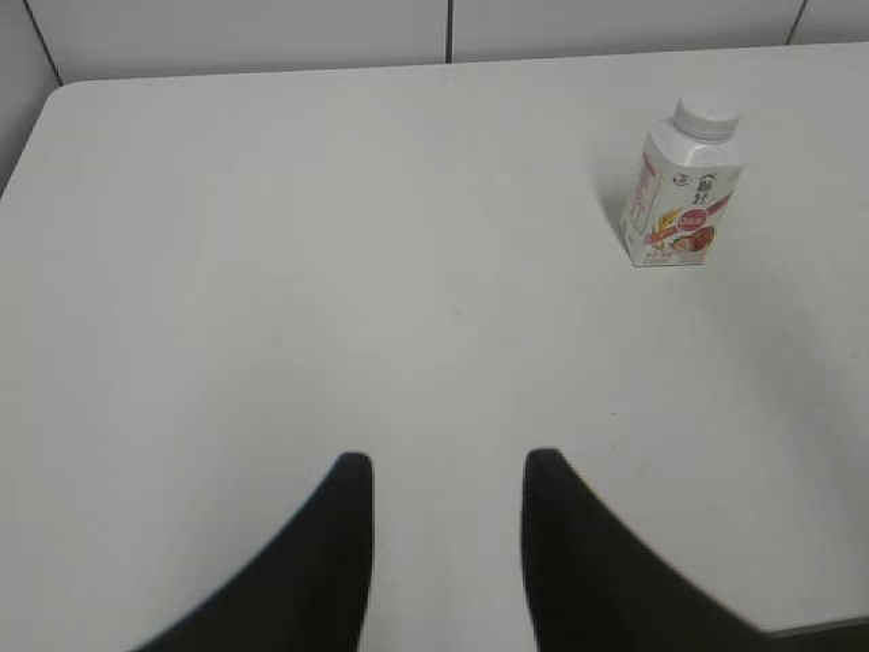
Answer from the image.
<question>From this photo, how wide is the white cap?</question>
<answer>The white cap: about 3.4 cm.</answer>
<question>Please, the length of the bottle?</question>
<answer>close to 10.6 cm</answer>
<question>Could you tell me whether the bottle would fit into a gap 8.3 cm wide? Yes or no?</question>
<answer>yes</answer>
